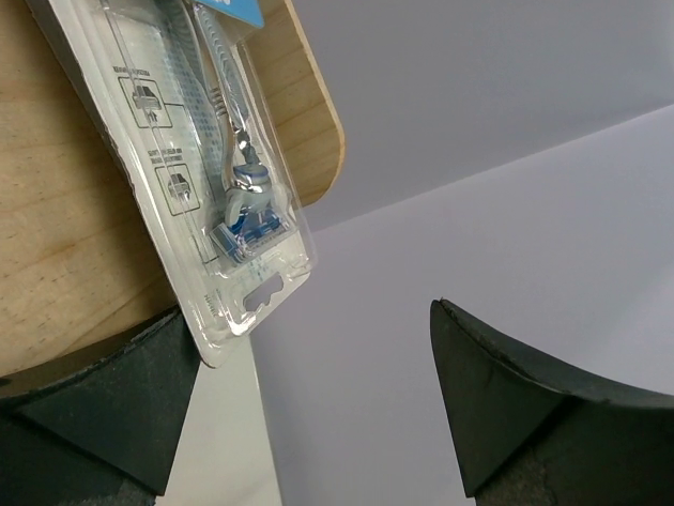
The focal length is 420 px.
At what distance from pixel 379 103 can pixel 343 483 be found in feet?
2.468

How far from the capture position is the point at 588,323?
75.4cm

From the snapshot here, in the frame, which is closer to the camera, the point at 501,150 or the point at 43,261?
the point at 43,261

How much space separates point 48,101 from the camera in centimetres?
12.3

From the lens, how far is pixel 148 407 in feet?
0.331

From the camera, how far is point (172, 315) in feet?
0.395

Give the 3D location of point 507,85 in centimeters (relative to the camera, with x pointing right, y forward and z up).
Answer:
(24.4, 60.0, 24.0)

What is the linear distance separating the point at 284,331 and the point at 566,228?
24.67 inches

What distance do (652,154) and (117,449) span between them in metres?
0.930

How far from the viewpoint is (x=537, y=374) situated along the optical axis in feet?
0.262

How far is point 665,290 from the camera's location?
0.717 m

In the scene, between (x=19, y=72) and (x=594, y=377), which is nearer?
(x=594, y=377)

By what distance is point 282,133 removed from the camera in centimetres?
23.2

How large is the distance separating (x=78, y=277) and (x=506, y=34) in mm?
540

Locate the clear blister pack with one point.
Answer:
(208, 177)

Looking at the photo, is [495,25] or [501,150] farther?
[501,150]

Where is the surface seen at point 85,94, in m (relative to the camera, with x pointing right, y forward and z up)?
(-0.080, 0.132, 0.050)

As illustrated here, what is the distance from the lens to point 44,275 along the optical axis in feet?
0.349
